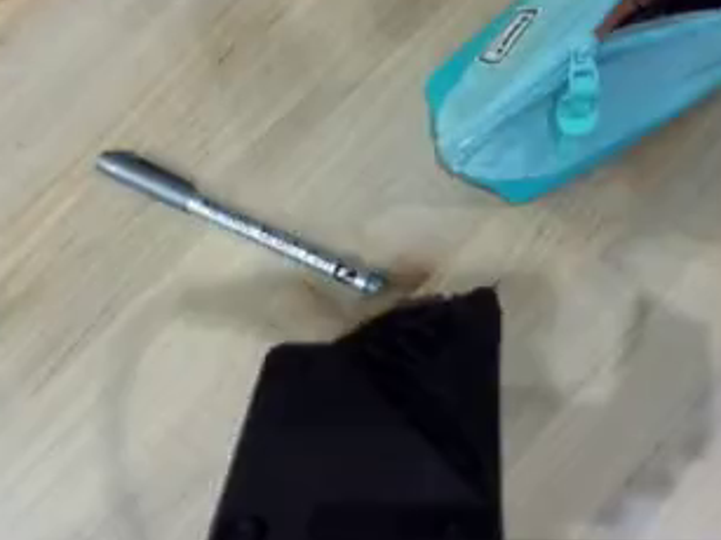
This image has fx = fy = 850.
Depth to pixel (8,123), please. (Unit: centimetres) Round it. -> 43 centimetres
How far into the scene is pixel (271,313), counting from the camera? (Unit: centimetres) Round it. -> 41 centimetres
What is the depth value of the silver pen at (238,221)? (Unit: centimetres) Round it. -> 41 centimetres
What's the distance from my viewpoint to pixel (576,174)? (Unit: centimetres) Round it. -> 41 centimetres
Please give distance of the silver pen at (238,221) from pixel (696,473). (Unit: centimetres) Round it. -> 25 centimetres
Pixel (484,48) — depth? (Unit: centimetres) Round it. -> 39 centimetres
